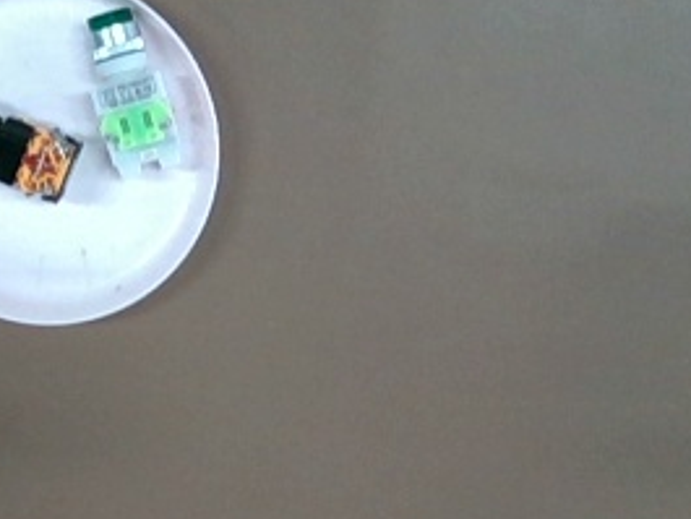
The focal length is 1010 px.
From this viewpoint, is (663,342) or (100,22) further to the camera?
(663,342)

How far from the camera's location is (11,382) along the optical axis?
0.548 metres

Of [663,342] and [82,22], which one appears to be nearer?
[82,22]

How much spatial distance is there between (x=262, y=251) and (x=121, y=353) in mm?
97

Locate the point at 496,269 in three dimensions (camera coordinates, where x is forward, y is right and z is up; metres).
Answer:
(0.567, 0.079, -0.006)

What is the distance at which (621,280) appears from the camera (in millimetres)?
575

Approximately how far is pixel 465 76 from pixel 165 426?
249 mm

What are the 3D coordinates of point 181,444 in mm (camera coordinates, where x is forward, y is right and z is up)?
(565, -93, -105)

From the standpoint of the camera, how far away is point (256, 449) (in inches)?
22.44

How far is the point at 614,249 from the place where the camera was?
572 mm

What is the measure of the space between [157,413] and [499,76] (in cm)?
25.8

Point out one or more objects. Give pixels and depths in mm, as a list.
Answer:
- small white plate (40, 256): 537 mm
- orange switch (16, 149): 500 mm

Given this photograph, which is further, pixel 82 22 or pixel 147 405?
pixel 147 405

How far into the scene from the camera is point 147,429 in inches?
22.09

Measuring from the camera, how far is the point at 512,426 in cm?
58.3

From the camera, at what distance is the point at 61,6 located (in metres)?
0.514

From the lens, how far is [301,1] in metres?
0.531

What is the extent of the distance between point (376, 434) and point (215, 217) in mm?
152
